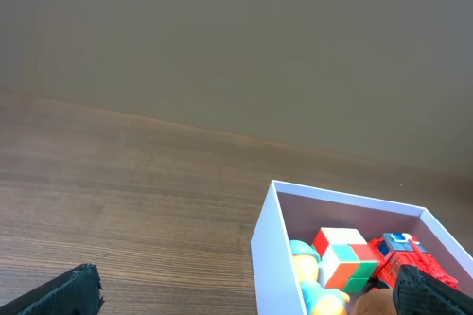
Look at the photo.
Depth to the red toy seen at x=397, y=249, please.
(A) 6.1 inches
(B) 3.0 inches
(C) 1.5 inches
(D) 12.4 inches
D
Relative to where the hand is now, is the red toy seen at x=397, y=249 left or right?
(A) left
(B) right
B
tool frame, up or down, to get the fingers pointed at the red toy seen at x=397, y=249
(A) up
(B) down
B
